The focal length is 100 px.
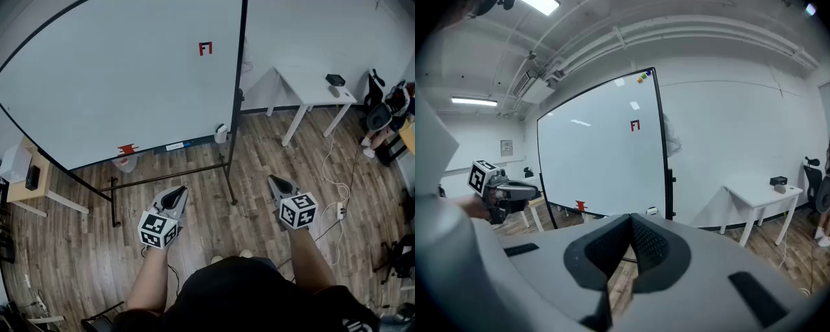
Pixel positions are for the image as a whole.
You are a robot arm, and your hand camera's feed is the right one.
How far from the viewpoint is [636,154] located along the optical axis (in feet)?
1.809

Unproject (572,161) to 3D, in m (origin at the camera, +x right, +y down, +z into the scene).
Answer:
(-0.373, -0.033, 0.750)

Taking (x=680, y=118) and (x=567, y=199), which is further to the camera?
(x=680, y=118)

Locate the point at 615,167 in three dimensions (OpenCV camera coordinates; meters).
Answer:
(-0.043, 0.010, 0.613)

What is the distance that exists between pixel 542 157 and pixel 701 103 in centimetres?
199.2

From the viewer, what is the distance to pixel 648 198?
22.04 inches

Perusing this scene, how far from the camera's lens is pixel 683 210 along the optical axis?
4.279 ft

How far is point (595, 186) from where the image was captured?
2.286 ft

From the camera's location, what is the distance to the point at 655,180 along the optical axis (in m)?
0.529

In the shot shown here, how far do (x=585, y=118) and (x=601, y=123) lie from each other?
0.474 ft

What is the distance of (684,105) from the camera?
1117mm

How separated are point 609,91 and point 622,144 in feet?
1.129

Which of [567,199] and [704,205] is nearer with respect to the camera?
[567,199]

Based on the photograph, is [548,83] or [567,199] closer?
[567,199]

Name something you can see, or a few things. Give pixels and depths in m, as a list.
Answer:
- red eraser [579,206]: 0.794 m

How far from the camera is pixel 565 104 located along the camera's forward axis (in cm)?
72.1

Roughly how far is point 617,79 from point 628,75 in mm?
69

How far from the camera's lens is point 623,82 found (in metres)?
0.516
